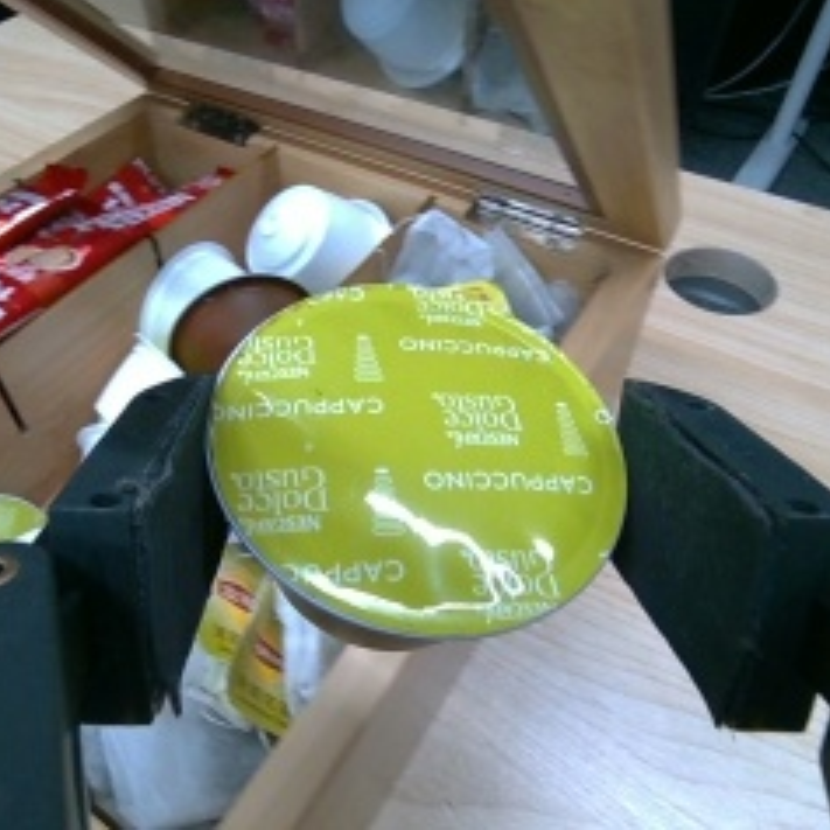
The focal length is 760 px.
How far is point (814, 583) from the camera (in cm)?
6.8
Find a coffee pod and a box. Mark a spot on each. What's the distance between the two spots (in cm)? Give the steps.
Coffee pod: at (316, 229), depth ≈ 25.2 cm
Box: at (379, 141), depth ≈ 26.6 cm
Gap in the image plane ≈ 4.0 cm
Depth gap = 26.6 - 25.2 = 1.4 cm
Total distance = sqrt(gap in the image plane^2 + depth gap^2) = sqrt(4.0^2 + 1.4^2) = 4.2 cm
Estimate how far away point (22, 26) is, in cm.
56.2
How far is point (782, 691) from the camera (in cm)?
7.2
